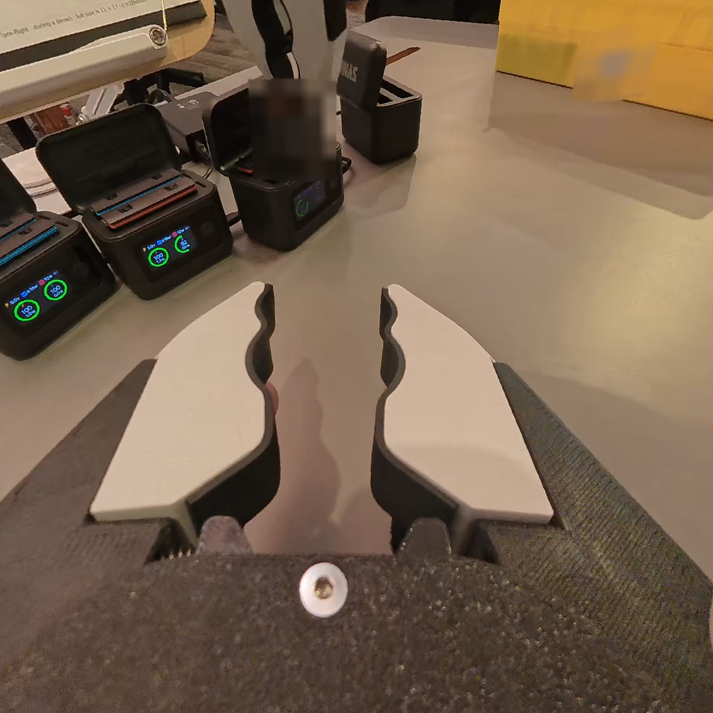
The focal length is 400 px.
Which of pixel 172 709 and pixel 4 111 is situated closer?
pixel 172 709

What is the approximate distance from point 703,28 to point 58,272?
0.520 m

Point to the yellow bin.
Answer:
(654,35)

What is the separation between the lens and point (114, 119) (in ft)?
0.706

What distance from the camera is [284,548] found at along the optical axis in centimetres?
16.1

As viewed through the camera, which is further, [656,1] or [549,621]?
[656,1]

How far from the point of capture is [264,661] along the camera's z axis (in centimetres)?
4.6

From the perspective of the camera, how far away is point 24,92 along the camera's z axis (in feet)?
0.714

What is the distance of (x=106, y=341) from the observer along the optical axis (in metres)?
0.224

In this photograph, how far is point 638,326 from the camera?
22.3cm

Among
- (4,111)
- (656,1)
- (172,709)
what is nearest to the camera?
(172,709)

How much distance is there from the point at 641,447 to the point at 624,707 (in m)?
0.165

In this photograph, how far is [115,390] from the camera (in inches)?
3.16

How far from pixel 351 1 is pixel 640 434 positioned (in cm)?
25.0

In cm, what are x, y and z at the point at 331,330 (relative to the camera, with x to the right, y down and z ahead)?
(-1.6, -1.7, 22.6)

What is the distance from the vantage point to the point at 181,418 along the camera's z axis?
7.6 cm

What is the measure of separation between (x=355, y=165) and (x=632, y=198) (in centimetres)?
21.7

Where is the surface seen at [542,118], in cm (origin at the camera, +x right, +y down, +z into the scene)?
(18.3, -24.0, 38.2)
